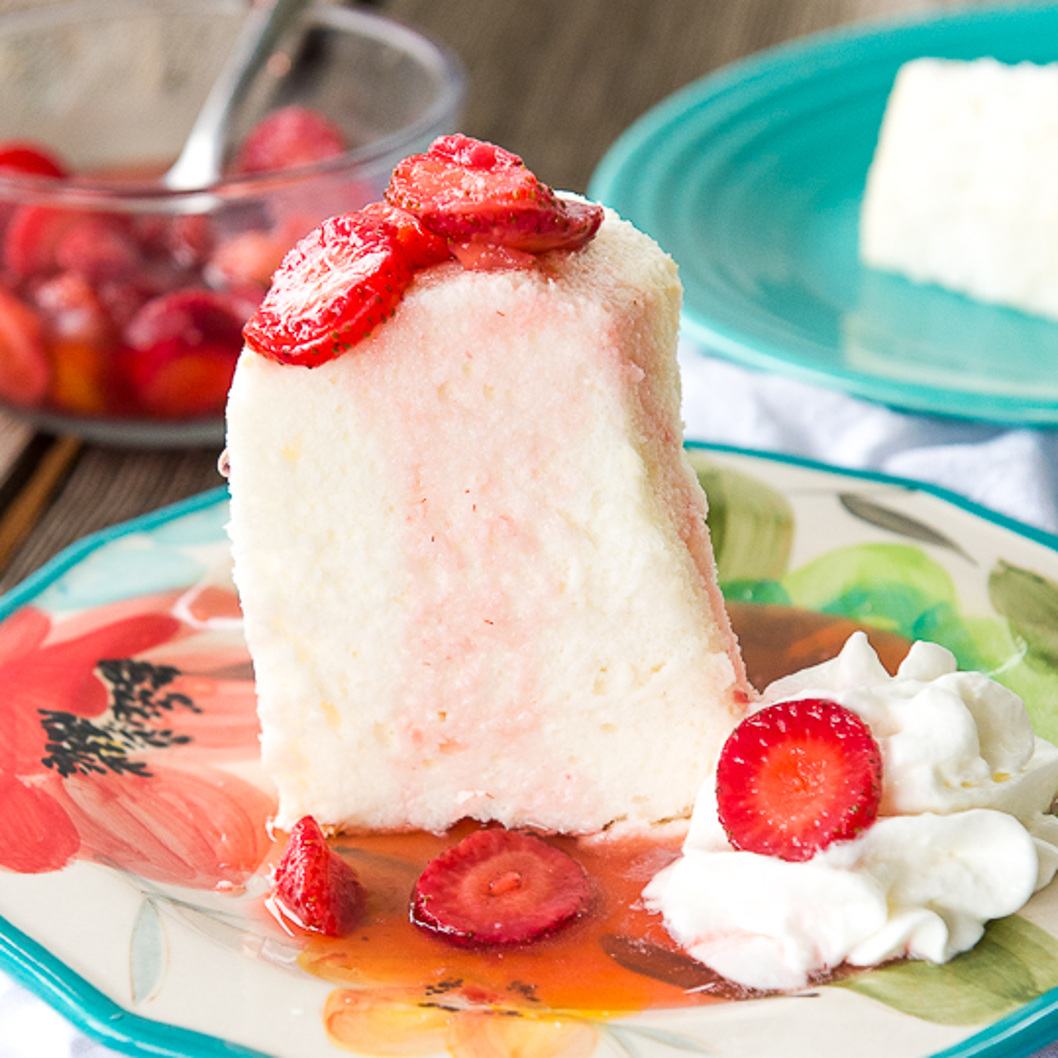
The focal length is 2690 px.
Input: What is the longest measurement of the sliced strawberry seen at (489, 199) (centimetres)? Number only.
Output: 3.1
